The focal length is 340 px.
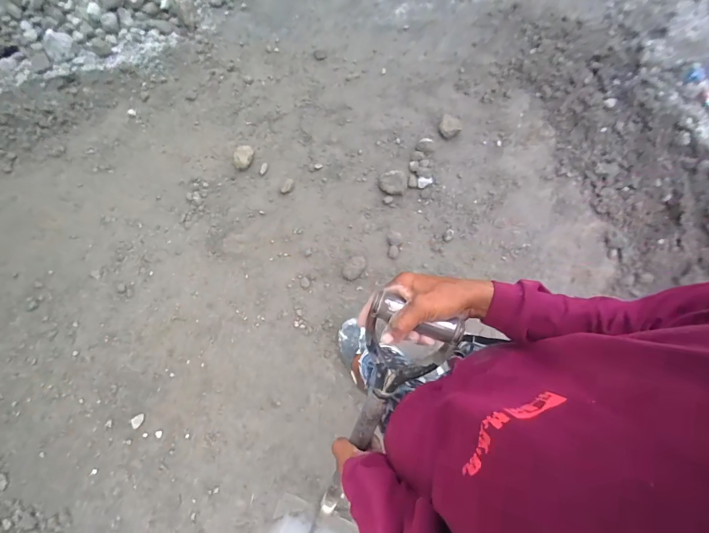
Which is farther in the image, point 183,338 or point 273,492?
point 183,338

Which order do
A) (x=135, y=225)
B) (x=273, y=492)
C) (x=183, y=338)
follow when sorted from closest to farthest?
1. (x=273, y=492)
2. (x=183, y=338)
3. (x=135, y=225)

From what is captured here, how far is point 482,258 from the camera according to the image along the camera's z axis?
4.927 ft

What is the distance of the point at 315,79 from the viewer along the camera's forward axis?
72.28 inches

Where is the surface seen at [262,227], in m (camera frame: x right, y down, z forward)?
(-0.414, -0.177, 1.539)

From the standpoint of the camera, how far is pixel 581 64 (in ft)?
5.791

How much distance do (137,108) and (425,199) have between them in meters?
1.571

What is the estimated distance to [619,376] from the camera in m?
0.215

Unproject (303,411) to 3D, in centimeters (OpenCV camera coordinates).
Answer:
(-19.6, 56.0, 132.3)

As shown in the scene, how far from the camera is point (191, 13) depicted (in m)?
1.944

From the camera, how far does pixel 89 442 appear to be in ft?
4.237

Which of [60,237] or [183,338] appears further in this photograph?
[60,237]

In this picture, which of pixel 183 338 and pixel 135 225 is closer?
pixel 183 338

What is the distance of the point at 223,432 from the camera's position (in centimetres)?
129.6

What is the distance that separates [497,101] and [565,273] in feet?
3.050

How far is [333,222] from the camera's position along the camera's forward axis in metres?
1.541

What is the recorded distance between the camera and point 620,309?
0.371m

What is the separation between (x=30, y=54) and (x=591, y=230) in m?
2.867

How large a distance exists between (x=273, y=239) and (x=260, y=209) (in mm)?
169

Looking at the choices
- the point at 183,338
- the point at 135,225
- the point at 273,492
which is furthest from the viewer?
the point at 135,225

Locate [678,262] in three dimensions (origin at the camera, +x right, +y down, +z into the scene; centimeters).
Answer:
(131.5, -1.8, 139.2)

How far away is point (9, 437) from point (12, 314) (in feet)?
1.653

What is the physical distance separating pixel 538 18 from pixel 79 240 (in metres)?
2.674
